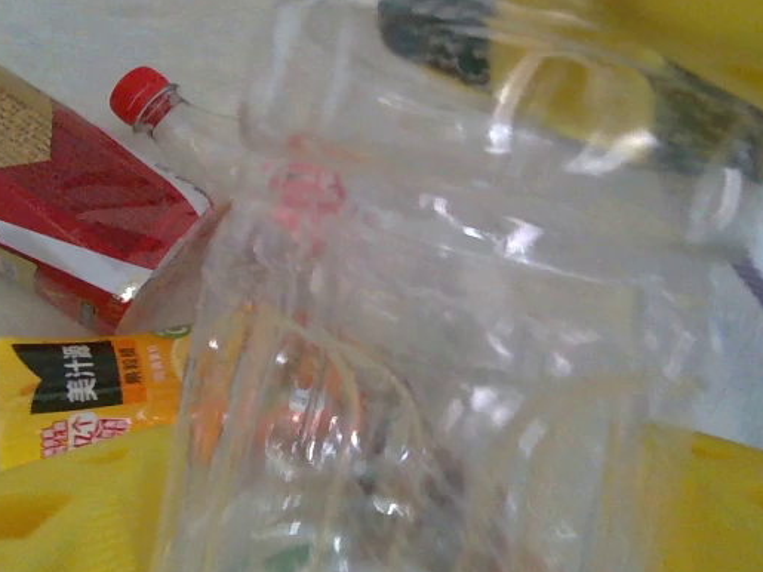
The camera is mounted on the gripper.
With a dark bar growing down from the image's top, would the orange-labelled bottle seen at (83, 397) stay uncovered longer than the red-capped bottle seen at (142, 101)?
yes
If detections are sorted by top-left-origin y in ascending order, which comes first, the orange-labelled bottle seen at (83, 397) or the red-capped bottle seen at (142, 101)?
the red-capped bottle
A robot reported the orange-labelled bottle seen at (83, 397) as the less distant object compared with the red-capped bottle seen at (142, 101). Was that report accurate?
yes
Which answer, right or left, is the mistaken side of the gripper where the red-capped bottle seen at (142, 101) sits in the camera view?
right
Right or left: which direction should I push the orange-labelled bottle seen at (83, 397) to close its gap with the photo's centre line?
right
